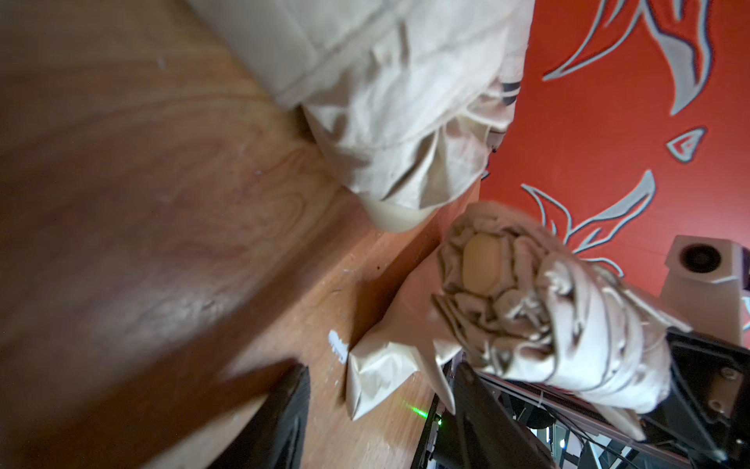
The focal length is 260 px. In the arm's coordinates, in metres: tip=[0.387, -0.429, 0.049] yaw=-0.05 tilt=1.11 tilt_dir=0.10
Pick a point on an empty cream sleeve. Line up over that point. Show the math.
Empty cream sleeve: pixel (386, 362)
Going straight down, the gripper lands at: (322, 350)
Offset right in the picture: about 0.035 m
Offset up in the picture: about -0.030 m
Picture right, in the arm's axes = (cos(yaw), sin(yaw)) = (cos(-0.05), sin(-0.05)) = (0.999, -0.050)
Picture up, in the arm's axes = (-sin(yaw), cos(yaw)) = (0.050, 0.999)
Move = offset right * picture right + offset up * picture up = 0.035 * (0.999, -0.050) + (-0.030) * (0.050, 0.999) = (0.033, -0.032) m
New position = tip + move = (0.387, -0.429) + (0.033, -0.032) = (0.420, -0.461) m
Length of the move = sqrt(0.033^2 + (-0.032)^2) = 0.046 m
Already lined up (within 0.02 m)? 0.046 >= 0.02, so no
